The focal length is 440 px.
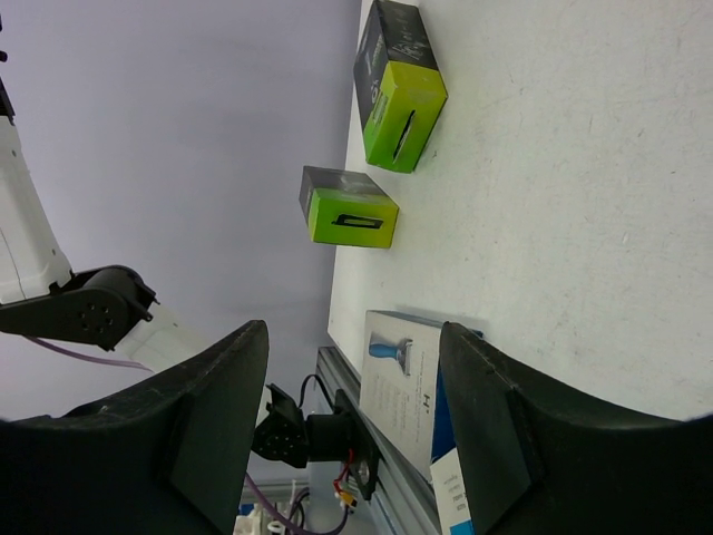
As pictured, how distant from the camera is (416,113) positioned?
16.78 inches

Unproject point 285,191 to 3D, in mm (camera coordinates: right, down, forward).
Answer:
(-131, -143, 841)

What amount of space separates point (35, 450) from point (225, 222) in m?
0.81

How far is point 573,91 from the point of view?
10.10 inches

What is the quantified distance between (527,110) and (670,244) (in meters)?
0.15

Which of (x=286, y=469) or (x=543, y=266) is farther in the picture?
(x=286, y=469)

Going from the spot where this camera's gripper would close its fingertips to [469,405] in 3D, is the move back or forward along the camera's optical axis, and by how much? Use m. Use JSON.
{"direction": "back", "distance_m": 0.042}

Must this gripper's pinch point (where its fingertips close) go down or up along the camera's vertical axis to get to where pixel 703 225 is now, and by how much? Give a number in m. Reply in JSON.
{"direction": "up", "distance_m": 0.035}

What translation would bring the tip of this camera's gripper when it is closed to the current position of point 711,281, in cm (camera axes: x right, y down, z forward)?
(14.5, -1.3, 2.3)

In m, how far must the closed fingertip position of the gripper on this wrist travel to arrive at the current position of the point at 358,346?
0.50

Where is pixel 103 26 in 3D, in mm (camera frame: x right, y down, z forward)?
(-423, -404, 730)

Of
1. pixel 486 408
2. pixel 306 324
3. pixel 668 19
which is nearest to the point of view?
pixel 486 408

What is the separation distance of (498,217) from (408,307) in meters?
0.18

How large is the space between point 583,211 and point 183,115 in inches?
28.72

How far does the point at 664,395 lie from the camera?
0.613ft

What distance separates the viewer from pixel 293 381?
2.924 ft

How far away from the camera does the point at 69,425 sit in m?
0.06

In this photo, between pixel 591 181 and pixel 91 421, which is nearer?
pixel 91 421

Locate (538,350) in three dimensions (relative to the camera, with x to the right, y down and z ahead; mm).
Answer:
(112, 51, 266)

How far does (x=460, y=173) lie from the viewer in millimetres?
382

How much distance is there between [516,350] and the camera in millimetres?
287

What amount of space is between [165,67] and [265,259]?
38.1cm

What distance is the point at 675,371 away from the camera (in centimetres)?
18.3

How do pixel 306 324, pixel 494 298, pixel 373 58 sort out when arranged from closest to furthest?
pixel 494 298 < pixel 373 58 < pixel 306 324

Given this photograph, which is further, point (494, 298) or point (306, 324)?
point (306, 324)

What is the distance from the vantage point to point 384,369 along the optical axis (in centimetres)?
42.1

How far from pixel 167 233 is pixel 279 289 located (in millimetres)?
228
